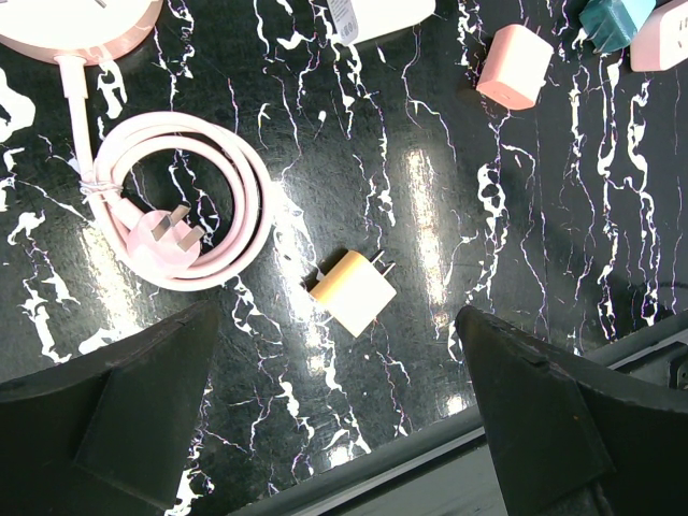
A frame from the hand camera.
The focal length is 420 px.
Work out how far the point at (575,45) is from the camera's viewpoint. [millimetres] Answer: about 338mm
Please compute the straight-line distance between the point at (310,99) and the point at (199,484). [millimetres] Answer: about 271mm
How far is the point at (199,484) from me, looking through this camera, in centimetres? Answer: about 29cm
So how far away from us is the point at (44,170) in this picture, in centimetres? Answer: about 22cm
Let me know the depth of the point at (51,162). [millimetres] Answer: about 225mm
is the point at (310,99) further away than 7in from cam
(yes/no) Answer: yes
